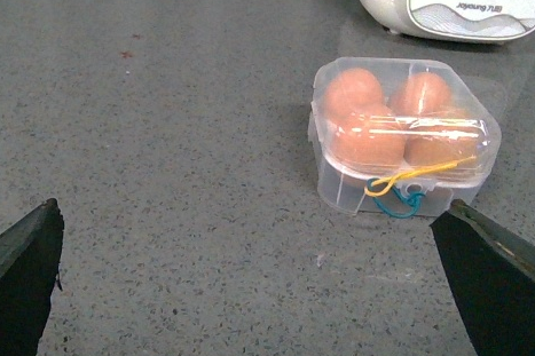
**Sideways, where's the box near (403,135) compared to the fingertips?**
Centering the tool tip on the box near (403,135) calls for a sideways translation of 4.0 inches to the right.

**How far should I advance the hand so its fingertips are level with the box near (403,135)?**
The remaining forward travel before the fingers are even with the box near (403,135) is 5.6 inches.

